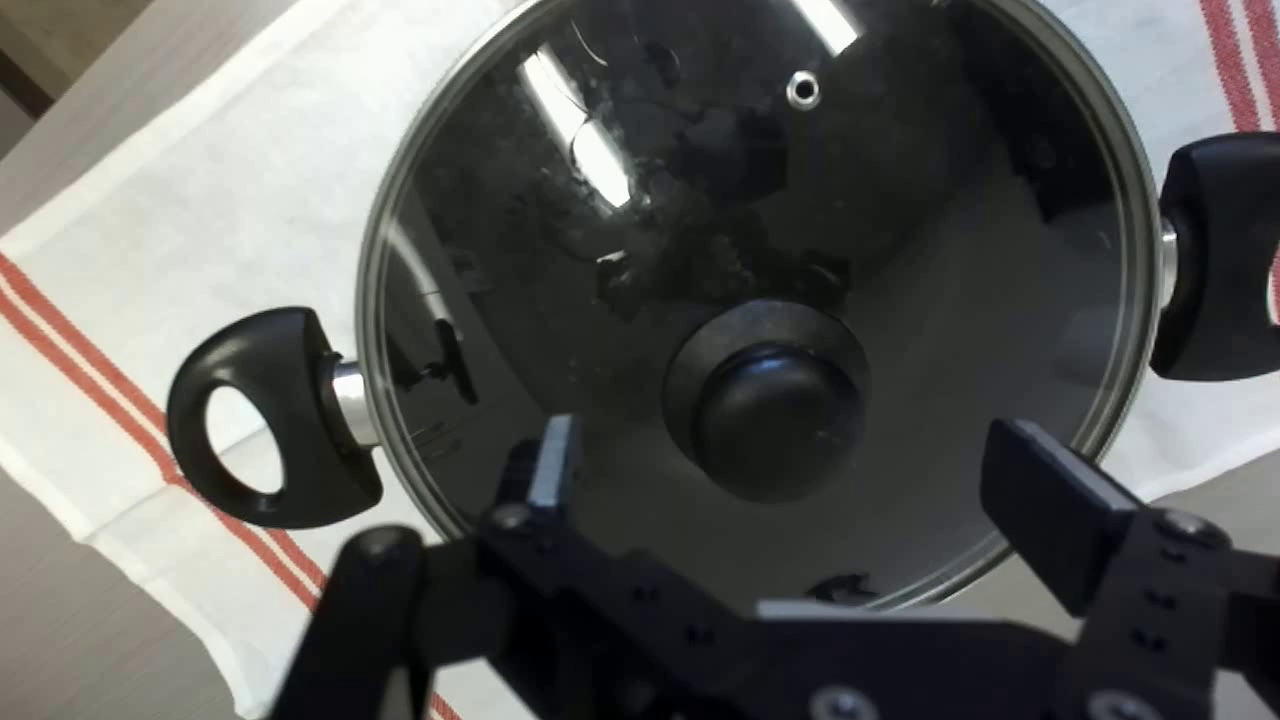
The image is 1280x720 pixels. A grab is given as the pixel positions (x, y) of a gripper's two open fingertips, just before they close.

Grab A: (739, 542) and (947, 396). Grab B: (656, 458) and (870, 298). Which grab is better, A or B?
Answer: B

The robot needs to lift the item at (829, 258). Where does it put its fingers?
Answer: [[641, 337], [886, 414]]

